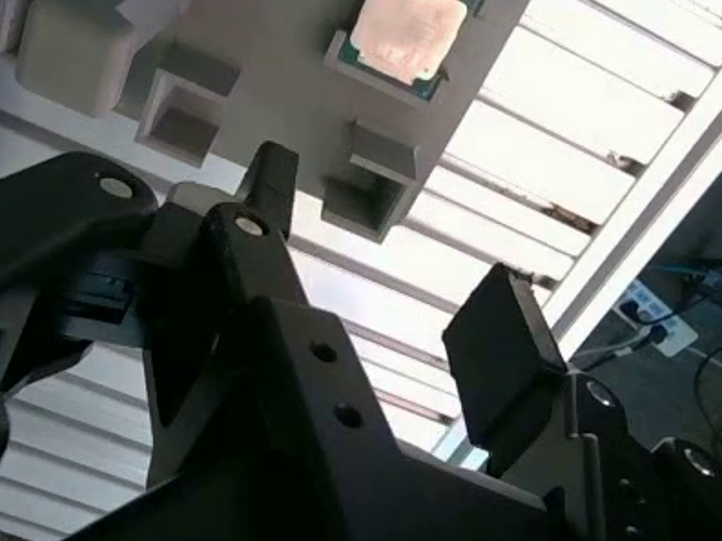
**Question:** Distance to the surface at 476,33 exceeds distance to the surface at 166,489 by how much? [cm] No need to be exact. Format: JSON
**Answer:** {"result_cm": 27}

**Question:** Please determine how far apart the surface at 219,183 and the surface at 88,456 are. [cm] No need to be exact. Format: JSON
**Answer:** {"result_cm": 24}

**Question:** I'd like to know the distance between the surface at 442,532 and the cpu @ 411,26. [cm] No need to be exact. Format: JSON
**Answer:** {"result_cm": 29}

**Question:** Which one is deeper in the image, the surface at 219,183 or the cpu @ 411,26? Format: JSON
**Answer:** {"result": "surface at 219,183"}

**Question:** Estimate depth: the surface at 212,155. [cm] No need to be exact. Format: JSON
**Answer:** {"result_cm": 37}

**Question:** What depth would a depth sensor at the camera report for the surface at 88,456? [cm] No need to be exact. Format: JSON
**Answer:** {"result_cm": 50}

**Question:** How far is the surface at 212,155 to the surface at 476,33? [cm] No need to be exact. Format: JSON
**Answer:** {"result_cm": 15}

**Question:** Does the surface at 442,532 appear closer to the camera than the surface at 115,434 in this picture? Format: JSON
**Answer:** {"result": true}

